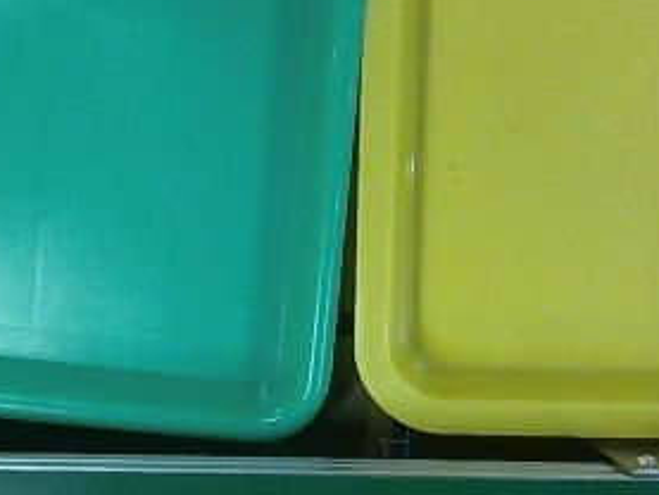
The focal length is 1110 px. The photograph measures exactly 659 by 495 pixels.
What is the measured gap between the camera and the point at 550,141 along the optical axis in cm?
46.8

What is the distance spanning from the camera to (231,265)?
46.3cm

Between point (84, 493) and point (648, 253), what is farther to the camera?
point (648, 253)

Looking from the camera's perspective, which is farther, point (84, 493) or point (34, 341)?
point (34, 341)

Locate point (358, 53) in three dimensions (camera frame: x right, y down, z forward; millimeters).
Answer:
(11, -75, 435)

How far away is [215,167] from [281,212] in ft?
0.110

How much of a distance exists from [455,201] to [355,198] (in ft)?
0.146

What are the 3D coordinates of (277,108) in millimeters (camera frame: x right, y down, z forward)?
(-22, -57, 460)

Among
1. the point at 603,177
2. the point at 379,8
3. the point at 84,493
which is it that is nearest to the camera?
the point at 84,493

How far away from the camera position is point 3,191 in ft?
1.507

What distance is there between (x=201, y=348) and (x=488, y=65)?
168 millimetres

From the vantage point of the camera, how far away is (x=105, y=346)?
0.463 m

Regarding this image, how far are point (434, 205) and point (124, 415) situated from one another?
0.506 feet

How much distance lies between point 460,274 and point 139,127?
0.484 ft

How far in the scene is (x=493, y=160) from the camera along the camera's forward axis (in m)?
0.468

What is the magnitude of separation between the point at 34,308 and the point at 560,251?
0.223 m

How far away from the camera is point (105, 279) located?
0.462m

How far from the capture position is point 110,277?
46.2 cm

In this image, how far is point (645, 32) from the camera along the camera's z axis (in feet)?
1.535

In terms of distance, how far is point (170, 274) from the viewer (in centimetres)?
46.3

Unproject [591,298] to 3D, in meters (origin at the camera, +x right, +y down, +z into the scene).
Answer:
(0.110, 0.022, 0.471)

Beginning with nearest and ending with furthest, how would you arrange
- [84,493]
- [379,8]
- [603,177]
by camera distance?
[84,493]
[379,8]
[603,177]

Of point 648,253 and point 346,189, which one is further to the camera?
point 648,253
